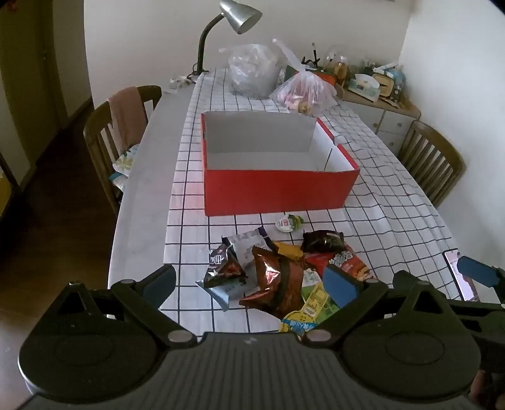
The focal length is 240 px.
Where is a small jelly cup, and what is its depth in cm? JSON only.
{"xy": [288, 223], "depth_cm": 41.0}
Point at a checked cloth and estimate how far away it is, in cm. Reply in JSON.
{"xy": [378, 201], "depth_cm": 50.2}
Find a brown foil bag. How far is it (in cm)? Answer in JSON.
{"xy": [274, 278], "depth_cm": 29.3}
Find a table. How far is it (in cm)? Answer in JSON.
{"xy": [142, 205], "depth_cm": 42.2}
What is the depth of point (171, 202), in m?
0.433
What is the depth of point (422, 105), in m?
1.035
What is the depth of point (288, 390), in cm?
4.0
